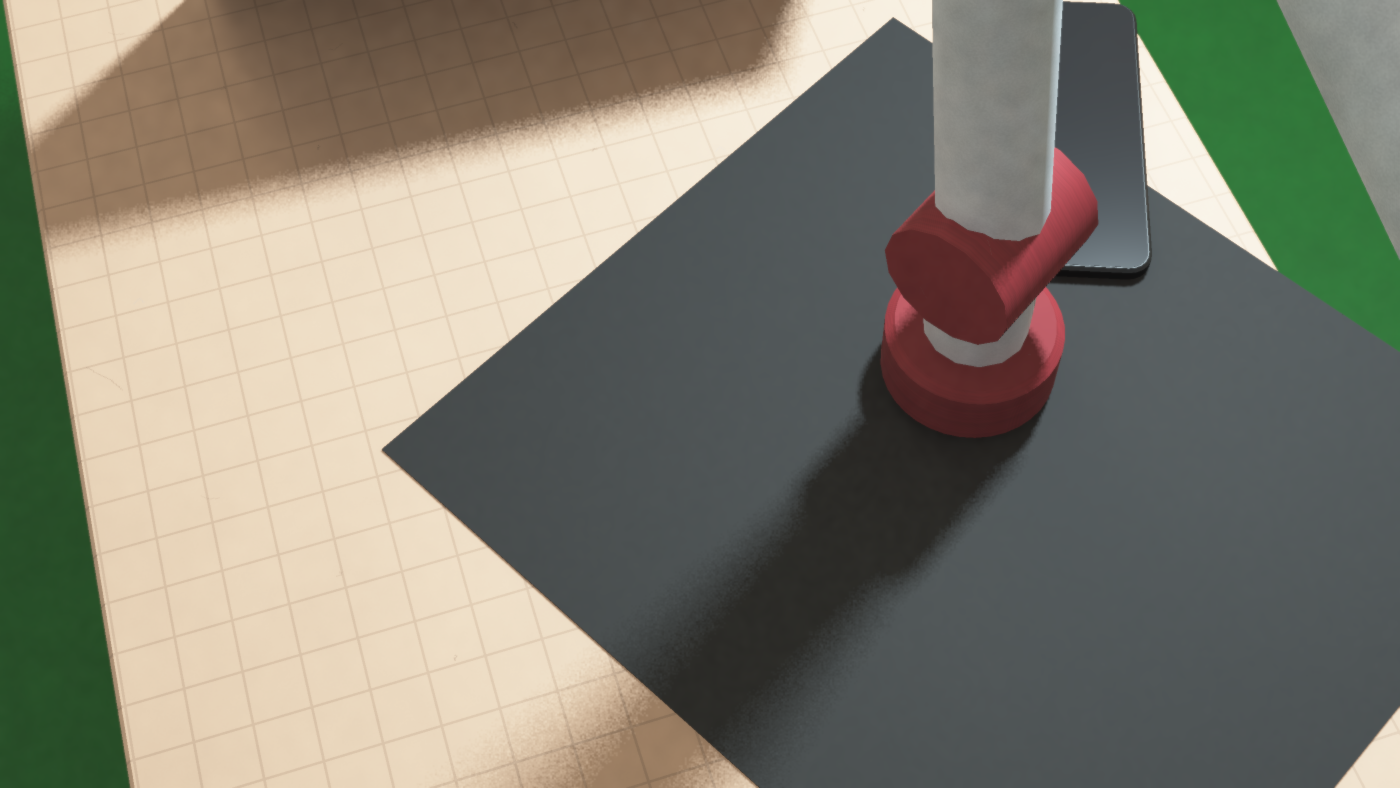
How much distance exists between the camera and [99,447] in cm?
79.5

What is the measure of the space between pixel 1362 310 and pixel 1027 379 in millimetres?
1198

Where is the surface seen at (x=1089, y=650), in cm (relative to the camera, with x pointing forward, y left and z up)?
(73.6, -15.4, -10.1)

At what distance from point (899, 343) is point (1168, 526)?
0.133m

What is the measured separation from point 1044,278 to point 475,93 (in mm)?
318

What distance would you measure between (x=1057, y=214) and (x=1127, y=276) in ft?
0.432

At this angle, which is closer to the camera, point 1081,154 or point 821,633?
point 821,633

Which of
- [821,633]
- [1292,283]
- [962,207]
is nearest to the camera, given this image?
[962,207]

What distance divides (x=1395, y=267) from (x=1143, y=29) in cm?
38.5

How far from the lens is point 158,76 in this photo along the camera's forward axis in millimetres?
904

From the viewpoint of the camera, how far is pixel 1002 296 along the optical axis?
693 mm

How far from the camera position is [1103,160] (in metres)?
0.854

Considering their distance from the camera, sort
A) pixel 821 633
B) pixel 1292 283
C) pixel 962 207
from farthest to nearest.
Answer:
pixel 1292 283
pixel 821 633
pixel 962 207

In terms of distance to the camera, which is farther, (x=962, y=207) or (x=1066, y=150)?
(x=1066, y=150)

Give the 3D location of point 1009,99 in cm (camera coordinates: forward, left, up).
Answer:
(63.5, -10.6, 10.0)

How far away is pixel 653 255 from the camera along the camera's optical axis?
0.841 metres

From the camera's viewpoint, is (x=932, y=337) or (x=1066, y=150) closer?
(x=932, y=337)

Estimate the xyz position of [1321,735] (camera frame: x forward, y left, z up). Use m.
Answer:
(0.716, -0.239, -0.131)

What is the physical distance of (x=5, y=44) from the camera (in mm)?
2058

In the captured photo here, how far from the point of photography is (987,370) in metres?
0.764

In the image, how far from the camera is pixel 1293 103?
6.488 ft

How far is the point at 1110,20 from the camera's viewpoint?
89.8cm

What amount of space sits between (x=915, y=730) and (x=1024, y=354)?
162 mm
